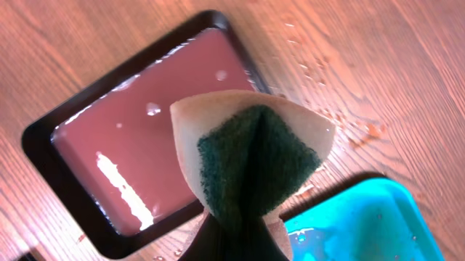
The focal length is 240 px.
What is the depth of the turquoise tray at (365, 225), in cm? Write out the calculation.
True size ≈ 16.7 cm
Opposite edges: (290, 219), (423, 219)
Size in the image = 423 − 290 = 133 px
Depth = focal length × true size ÷ size in the image = 240 × 16.7 ÷ 133 = 30.1 cm
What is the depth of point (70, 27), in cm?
28.4
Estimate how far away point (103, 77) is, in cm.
25.5
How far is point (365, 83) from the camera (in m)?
0.29
